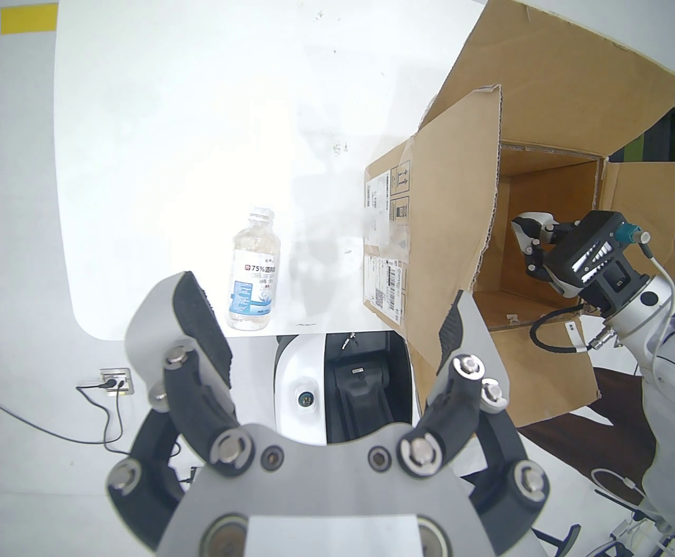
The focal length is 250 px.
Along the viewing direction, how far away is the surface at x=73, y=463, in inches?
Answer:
38.2 inches
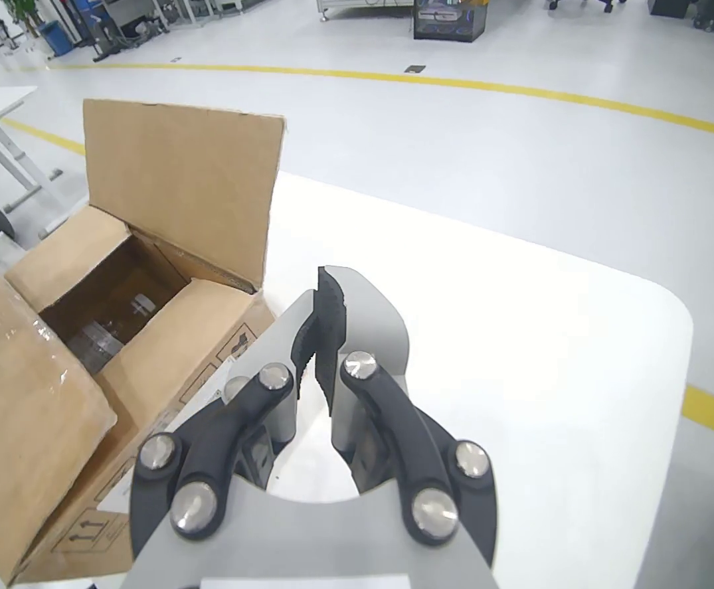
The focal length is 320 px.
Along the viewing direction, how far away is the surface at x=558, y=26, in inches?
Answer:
89.7 inches
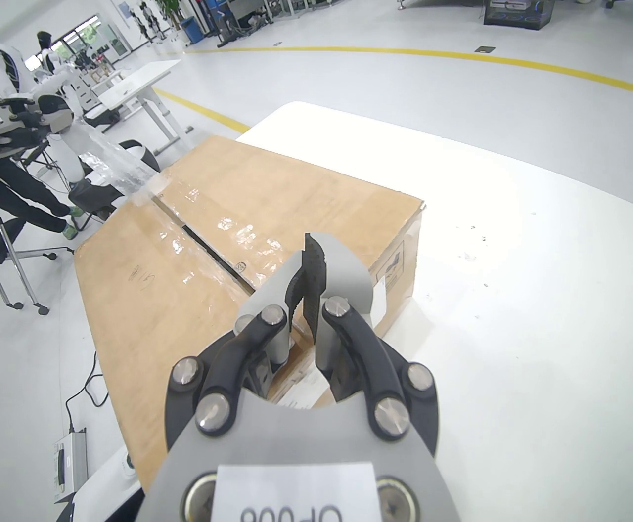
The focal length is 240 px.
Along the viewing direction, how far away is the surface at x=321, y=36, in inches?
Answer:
110.7 inches
